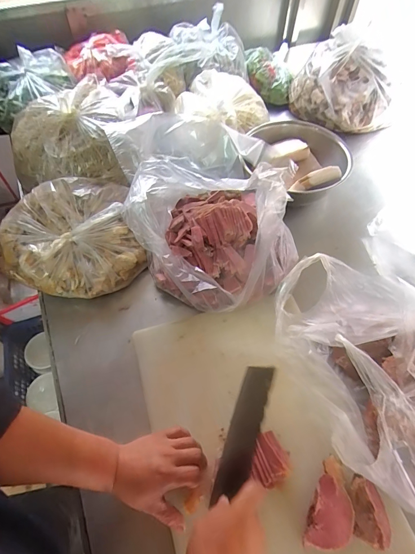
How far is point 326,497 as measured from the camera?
0.465m

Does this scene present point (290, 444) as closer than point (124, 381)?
Yes

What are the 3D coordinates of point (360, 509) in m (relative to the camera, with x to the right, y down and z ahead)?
(0.212, 0.321, 0.463)

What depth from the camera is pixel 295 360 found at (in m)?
0.440

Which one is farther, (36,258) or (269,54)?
(269,54)

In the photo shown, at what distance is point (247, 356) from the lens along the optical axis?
58.8cm

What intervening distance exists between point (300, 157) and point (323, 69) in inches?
11.21

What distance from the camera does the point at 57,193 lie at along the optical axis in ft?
2.092

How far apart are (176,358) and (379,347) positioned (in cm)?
34.5

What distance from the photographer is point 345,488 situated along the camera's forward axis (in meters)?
0.477

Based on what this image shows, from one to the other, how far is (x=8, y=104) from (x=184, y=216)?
0.571 metres

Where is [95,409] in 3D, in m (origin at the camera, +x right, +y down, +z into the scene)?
(-0.187, 0.222, 0.560)

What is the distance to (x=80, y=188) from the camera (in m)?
0.669

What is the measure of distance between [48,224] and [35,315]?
2.109 ft

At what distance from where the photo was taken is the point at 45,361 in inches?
48.15

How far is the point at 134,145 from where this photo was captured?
68.3 cm

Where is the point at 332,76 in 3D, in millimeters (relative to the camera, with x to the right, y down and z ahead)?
(319, -509, 850)

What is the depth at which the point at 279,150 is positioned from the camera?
2.626 feet

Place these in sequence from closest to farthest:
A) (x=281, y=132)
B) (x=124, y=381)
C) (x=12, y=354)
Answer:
(x=124, y=381) → (x=281, y=132) → (x=12, y=354)

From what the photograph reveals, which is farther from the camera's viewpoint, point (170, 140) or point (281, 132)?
point (281, 132)

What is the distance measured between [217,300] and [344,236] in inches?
14.96

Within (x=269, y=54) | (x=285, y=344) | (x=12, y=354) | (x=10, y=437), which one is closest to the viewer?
(x=10, y=437)

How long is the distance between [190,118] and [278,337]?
0.528 metres
